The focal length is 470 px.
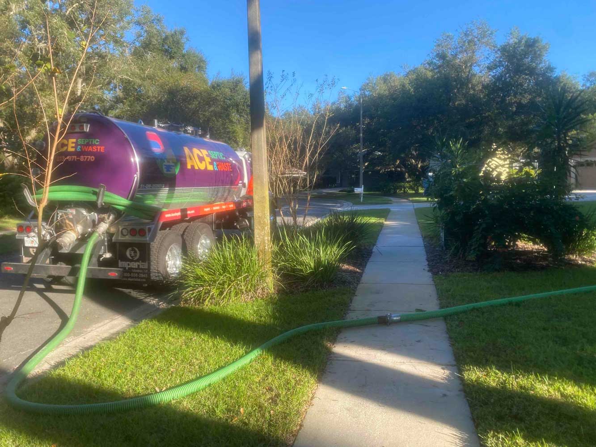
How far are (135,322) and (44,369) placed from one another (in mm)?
1652

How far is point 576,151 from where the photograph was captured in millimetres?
9188

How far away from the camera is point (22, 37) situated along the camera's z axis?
16156 millimetres

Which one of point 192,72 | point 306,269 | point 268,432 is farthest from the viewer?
point 192,72

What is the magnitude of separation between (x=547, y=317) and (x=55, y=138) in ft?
18.5

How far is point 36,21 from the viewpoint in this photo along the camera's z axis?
17.4 meters

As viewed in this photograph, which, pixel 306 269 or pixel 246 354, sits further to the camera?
pixel 306 269

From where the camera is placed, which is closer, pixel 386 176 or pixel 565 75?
pixel 565 75

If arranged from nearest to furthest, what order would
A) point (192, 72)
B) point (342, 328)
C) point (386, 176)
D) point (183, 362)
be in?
1. point (183, 362)
2. point (342, 328)
3. point (192, 72)
4. point (386, 176)

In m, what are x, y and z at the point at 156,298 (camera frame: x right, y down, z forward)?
(-2.31, 1.23, 7.73)

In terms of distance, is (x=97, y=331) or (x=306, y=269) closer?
(x=97, y=331)

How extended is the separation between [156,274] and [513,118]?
29.4 m

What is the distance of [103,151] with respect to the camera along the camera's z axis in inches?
295

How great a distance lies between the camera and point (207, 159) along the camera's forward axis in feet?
33.3

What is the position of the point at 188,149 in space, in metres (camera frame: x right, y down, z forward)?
(-2.18, -1.49, 9.46)

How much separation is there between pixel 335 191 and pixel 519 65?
19.7 m

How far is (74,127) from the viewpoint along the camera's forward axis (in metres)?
7.58

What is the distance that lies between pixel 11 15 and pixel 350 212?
47.0 feet

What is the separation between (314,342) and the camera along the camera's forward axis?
5.17 metres

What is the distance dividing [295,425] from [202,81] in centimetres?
2603

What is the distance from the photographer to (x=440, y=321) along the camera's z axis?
5898mm

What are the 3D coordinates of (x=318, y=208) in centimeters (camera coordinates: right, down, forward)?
(109, -77, 2506)

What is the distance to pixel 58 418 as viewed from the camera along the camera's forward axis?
12.1 feet
